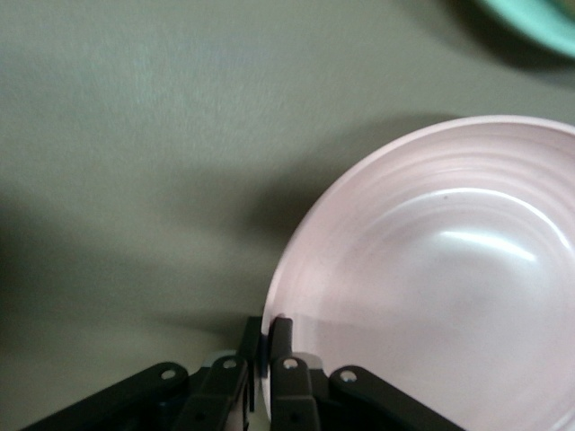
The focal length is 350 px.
**Question:** Does the spot at pixel (200,384) lie farther from the camera than the spot at pixel (152,301)?
**Answer:** nope

**Question:** Can you tell if the spot at pixel (190,57) is more than 4 inches away from the camera?
**Answer:** yep

**Question:** If you measured straight from the spot at pixel (407,414) to the spot at pixel (77,311) with a ruler, what would you get? A rough figure will do. Answer in a sentence.
**Answer:** They're about 6 inches apart.

**Question:** Quick one: depth of the spot at pixel (107,393)? A rough figure will do. Tell me briefly.
**Answer:** Roughly 4 inches.

**Question:** Please compare the spot at pixel (407,414) and the spot at pixel (77,311) and say which is nearer to the camera. Tell me briefly.
**Answer:** the spot at pixel (407,414)

**Question:** Range to the spot at pixel (167,162)? A rough figure will do. Answer in a sentence.
**Answer:** The spot at pixel (167,162) sits about 6 inches away.

**Question:** What distance separates the spot at pixel (152,301) from the spot at pixel (190,57)? A rough figure will do. Tell me briefly.
**Answer:** roughly 4 inches

